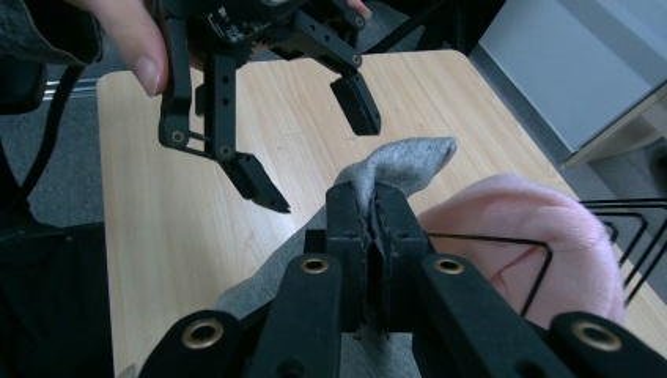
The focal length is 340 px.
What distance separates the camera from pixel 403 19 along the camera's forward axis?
1.766 m

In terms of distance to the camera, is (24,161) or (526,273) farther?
(24,161)

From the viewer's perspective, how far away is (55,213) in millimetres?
931

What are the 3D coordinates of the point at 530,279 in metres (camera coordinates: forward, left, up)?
(0.228, -0.133, -0.061)

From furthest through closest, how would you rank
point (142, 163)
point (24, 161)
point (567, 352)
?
1. point (24, 161)
2. point (142, 163)
3. point (567, 352)

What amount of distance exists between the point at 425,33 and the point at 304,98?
1.281 m

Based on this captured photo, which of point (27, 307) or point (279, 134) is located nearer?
point (27, 307)

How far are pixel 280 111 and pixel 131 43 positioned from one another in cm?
32.8

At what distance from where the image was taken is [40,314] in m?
0.315

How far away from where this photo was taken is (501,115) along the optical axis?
563mm

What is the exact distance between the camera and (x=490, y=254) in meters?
0.257

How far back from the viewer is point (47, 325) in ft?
1.032

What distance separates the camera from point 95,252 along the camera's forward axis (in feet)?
1.200

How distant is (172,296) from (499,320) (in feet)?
1.073

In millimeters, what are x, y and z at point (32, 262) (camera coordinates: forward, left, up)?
(334, 296, -72)

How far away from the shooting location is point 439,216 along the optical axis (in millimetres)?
311
